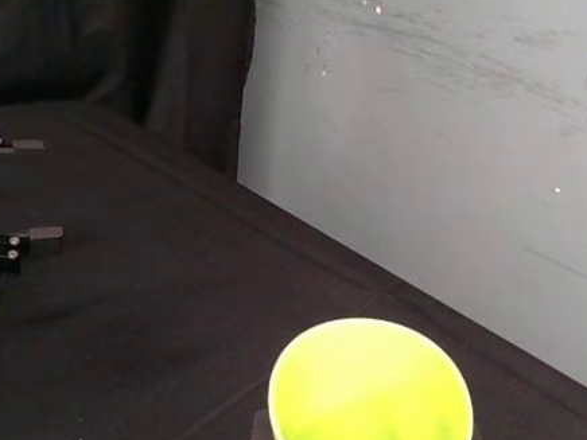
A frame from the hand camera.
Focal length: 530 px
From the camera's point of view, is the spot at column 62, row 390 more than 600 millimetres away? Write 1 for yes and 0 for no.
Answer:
0
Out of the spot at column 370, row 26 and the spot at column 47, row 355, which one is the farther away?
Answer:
spot at column 370, row 26
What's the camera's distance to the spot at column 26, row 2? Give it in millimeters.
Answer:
704
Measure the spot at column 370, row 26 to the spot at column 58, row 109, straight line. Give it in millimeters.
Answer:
453
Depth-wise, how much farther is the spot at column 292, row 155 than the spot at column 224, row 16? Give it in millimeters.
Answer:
169
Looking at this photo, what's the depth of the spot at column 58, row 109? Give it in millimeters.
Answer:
770
